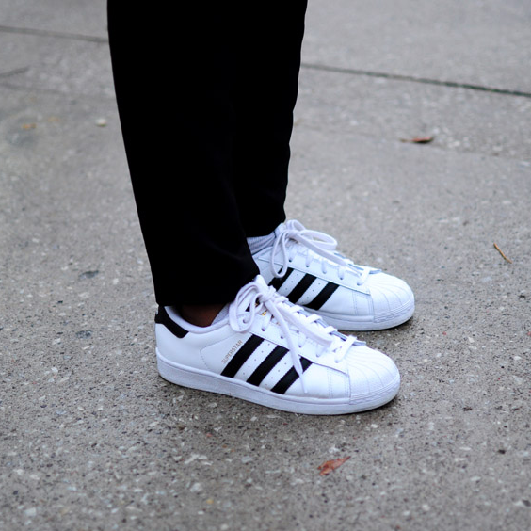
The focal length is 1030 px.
The white sneaker located at (274,357) has a width of 12.1 cm.
Along the camera's viewing axis, the white sneaker located at (274,357) is 116.1 cm out.
From one end to the other, the white sneaker located at (274,357) is roughly 27.6 cm.
Based on the photo, the length of the white rubber midsole located at (267,395) is estimated at 26.4 cm.
